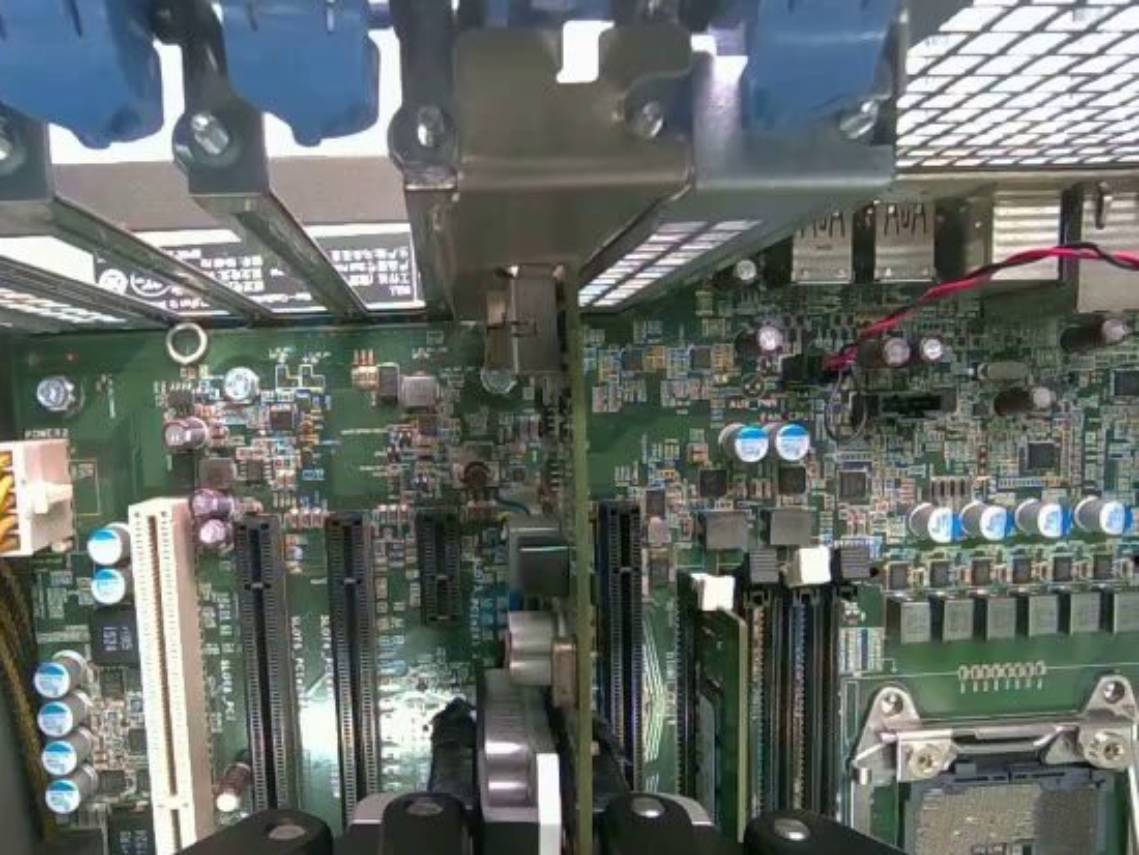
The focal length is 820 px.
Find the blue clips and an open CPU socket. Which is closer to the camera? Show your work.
Blue clips: pixel (290, 52), depth ≈ 6.5 cm
Open CPU socket: pixel (1005, 779), depth ≈ 19.7 cm
Comparison: 6.5 < 19.7
Closer: blue clips
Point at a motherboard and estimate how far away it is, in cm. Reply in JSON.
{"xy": [353, 429], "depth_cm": 18.6}
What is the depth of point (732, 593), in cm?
17.4
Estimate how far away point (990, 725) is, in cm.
19.5
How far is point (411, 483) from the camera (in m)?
0.188
